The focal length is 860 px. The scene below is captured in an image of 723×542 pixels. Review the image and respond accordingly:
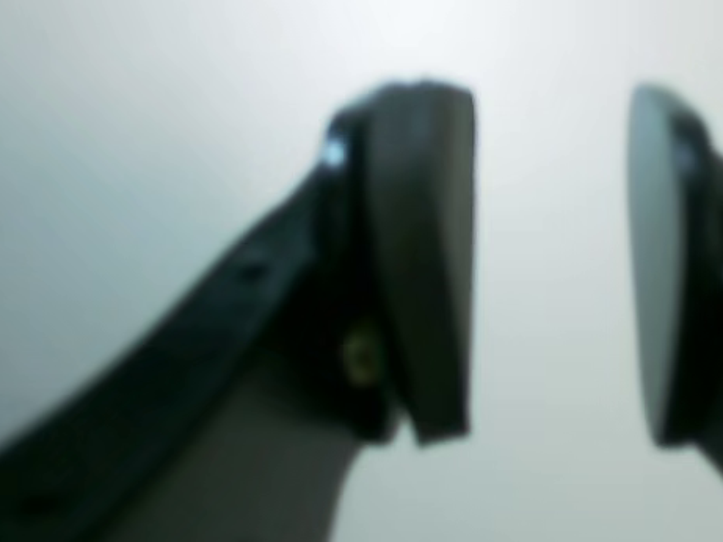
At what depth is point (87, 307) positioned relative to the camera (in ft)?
0.781

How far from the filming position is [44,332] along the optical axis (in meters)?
0.238

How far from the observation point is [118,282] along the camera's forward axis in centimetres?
23.8

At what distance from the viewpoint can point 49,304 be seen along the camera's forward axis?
24.0 centimetres

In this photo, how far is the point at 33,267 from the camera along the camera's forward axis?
0.244m

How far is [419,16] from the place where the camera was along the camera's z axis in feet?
0.801

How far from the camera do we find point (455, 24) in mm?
241
